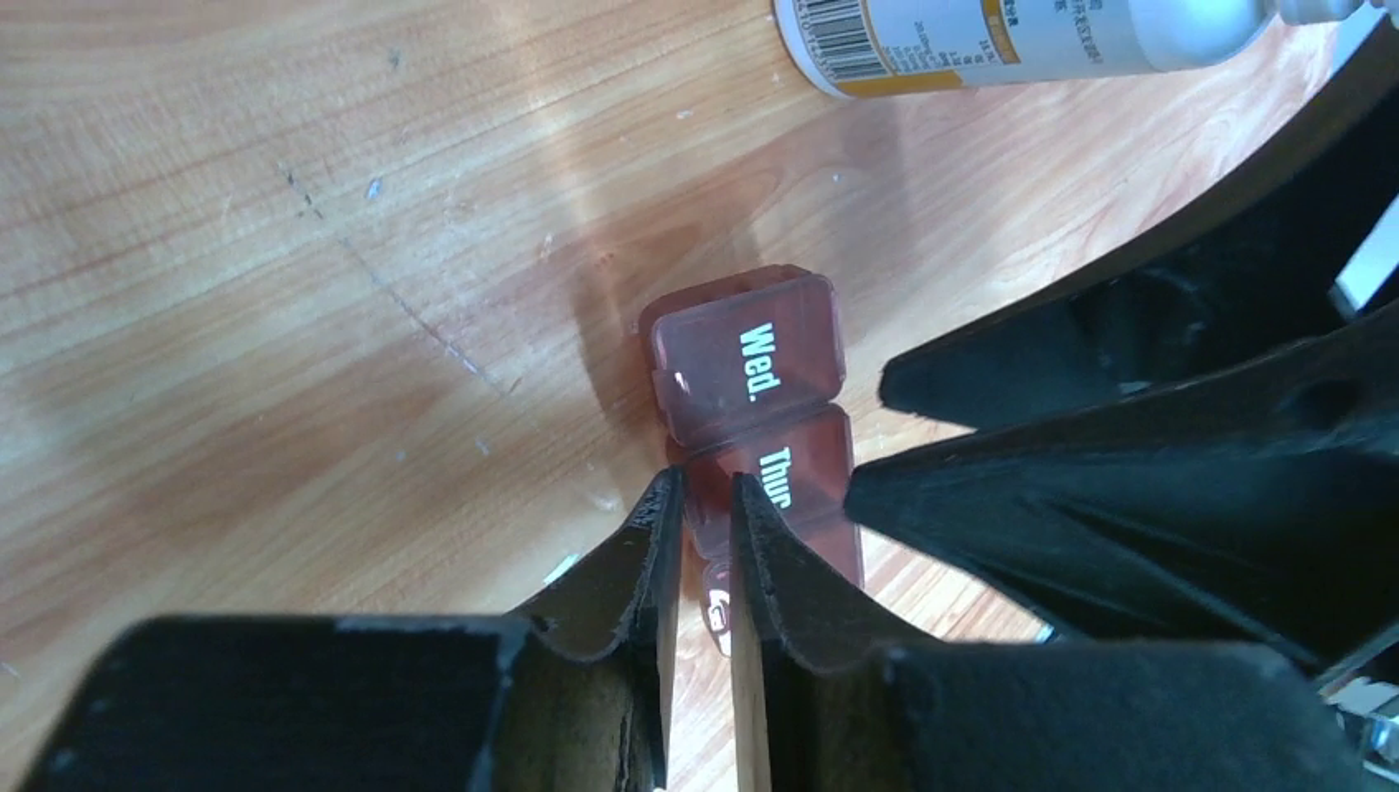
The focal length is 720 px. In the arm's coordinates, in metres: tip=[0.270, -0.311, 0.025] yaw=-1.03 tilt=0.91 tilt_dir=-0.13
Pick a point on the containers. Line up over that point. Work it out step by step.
Containers: pixel (749, 353)
Where the gripper would land: (655, 464)
Offset right in the image ~ 0.004 m
Offset up in the image ~ 0.029 m
Image right, in the arm's axes = (cos(yaw), sin(yaw)) = (cos(-1.03), sin(-1.03)) = (0.515, -0.857)
Image up, in the arm's axes = (-sin(yaw), cos(yaw)) = (0.857, 0.515)
Move = offset right * image right + offset up * image up = 0.004 * (0.515, -0.857) + 0.029 * (0.857, 0.515) = (0.027, 0.012) m
Target = tip + move = (0.270, -0.311) + (0.027, 0.012) = (0.297, -0.299) m
Distance to move = sqrt(0.027**2 + 0.012**2) = 0.030 m
Lined up before moving (within 0.02 m)? 0.030 >= 0.02, so no
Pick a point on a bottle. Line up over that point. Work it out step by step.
Bottle: pixel (989, 42)
Where the gripper would land: (655, 464)
Offset right in the image ~ 0.037 m
Offset up in the image ~ 0.086 m
Image right, in the arm's axes = (cos(yaw), sin(yaw)) = (cos(-1.03), sin(-1.03)) = (0.515, -0.857)
Image up, in the arm's axes = (-sin(yaw), cos(yaw)) = (0.857, 0.515)
Move = offset right * image right + offset up * image up = 0.037 * (0.515, -0.857) + 0.086 * (0.857, 0.515) = (0.093, 0.013) m
Target = tip + move = (0.270, -0.311) + (0.093, 0.013) = (0.363, -0.298) m
Distance to move = sqrt(0.093**2 + 0.013**2) = 0.094 m
Lined up before moving (within 0.02 m)? 0.094 >= 0.02, so no
